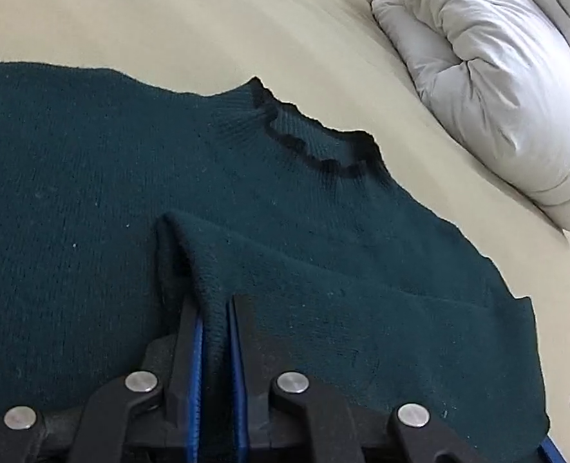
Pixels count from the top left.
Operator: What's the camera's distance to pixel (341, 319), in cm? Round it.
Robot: 17 cm.
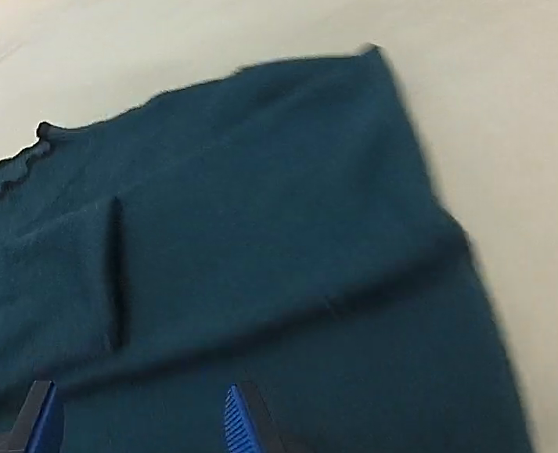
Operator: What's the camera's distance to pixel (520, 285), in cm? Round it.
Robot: 18 cm.
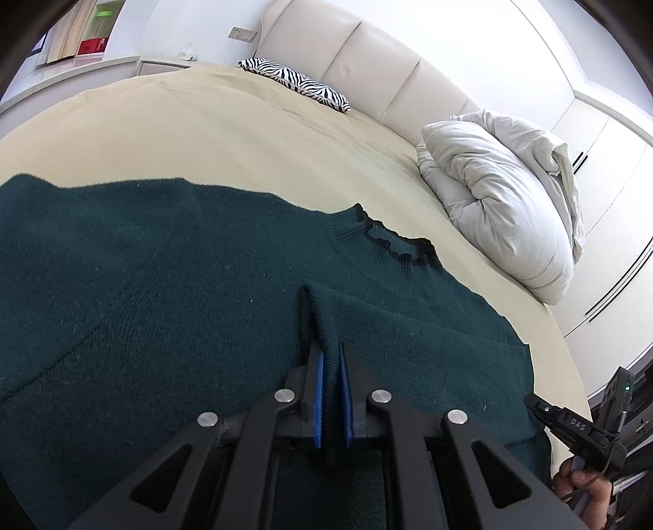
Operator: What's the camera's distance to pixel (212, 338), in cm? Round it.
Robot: 10 cm.
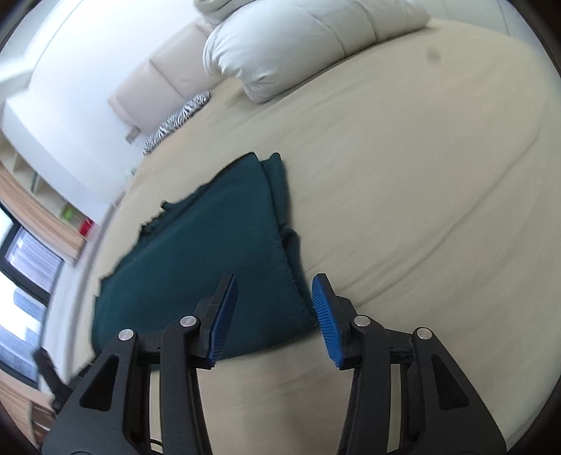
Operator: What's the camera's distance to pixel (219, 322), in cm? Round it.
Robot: 8 cm.
